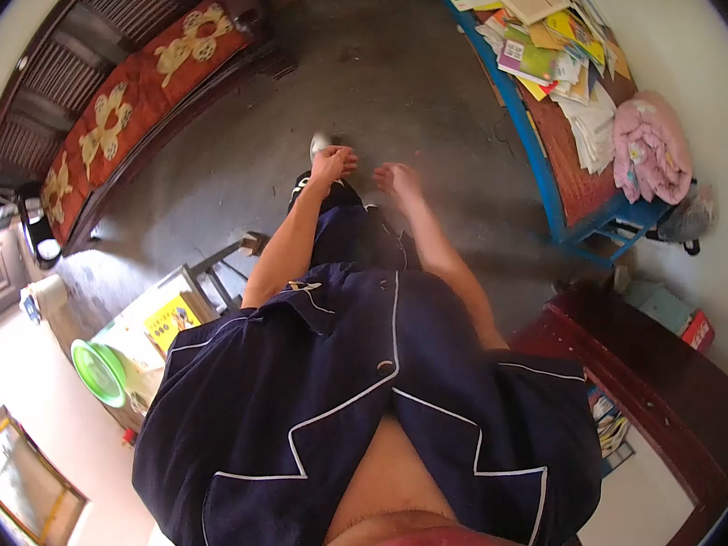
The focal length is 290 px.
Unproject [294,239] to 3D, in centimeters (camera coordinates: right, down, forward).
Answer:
(-10.4, -5.1, 42.1)

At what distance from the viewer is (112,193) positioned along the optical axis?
1.077 m

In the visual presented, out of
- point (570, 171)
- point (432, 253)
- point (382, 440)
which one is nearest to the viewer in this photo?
point (382, 440)

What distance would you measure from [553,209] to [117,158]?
1.829m

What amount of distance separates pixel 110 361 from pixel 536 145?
6.304ft

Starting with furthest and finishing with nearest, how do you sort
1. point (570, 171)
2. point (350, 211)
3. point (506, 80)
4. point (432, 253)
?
point (570, 171)
point (506, 80)
point (350, 211)
point (432, 253)

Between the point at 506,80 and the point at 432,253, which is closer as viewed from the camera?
the point at 432,253

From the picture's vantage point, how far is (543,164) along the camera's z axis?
2.735 feet

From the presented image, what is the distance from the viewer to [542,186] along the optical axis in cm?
88.4

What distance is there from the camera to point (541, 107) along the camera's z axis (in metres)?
0.759

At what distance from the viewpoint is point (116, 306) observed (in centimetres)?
136.5

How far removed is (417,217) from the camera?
0.487 meters

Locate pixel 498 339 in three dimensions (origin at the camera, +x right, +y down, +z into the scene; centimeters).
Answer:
(17.3, 8.6, 33.5)

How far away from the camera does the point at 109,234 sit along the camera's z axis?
1.200 meters

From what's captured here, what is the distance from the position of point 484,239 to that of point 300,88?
1175 millimetres

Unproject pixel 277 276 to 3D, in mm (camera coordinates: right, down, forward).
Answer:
(-117, 6, 378)

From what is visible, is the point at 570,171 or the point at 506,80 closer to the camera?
the point at 506,80

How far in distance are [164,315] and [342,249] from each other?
0.700 metres

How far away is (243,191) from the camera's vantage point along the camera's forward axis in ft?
4.180

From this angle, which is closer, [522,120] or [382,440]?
[382,440]

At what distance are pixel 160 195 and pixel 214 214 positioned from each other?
332 millimetres

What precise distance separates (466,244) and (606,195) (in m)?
0.764

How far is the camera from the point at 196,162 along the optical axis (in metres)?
1.144
